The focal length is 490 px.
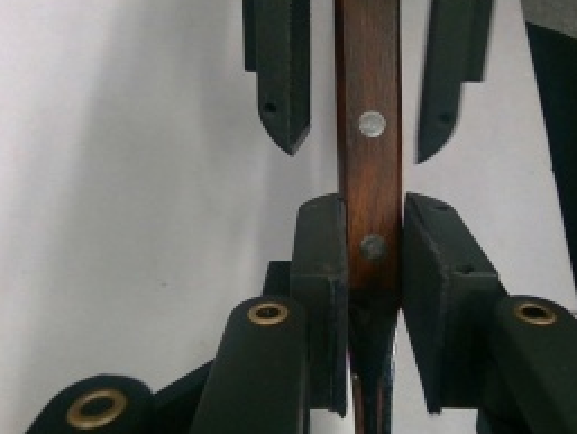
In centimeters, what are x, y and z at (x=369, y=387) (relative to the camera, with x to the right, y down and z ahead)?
(1.5, 3.2, 9.2)

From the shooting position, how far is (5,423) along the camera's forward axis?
145 millimetres

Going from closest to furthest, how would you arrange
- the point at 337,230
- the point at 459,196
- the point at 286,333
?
the point at 286,333
the point at 337,230
the point at 459,196

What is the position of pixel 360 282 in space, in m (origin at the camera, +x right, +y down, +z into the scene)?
(0.014, 0.013, 0.095)

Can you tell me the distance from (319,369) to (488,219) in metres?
0.108

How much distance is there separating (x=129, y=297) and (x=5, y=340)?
0.037m

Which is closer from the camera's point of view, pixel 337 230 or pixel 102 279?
pixel 337 230

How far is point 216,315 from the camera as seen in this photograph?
0.154m

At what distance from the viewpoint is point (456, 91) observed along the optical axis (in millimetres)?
107

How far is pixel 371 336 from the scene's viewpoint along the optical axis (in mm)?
93

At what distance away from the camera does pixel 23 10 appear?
0.661 ft

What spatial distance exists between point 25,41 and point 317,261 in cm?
17.6

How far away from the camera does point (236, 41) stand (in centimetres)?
19.2

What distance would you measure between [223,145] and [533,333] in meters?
0.133

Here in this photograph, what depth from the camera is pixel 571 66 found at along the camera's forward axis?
0.244 metres

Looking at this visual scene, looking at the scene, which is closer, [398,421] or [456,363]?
[456,363]

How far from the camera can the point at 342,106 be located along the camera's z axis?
9.3 centimetres

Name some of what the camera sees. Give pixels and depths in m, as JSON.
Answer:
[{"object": "wooden-handled metal fork", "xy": [367, 79], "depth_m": 0.091}]
